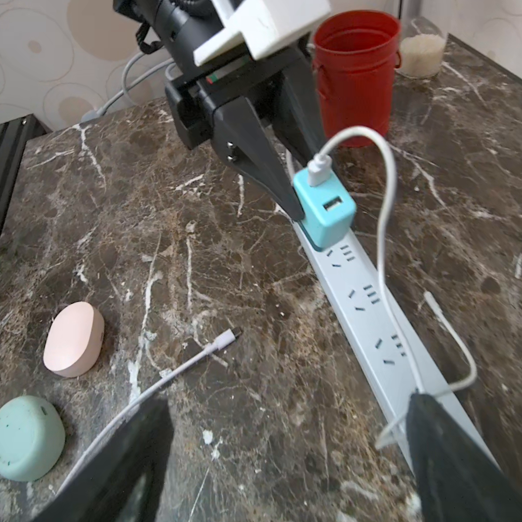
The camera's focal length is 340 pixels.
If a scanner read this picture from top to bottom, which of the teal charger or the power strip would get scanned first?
the teal charger
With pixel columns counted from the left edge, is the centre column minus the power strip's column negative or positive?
negative
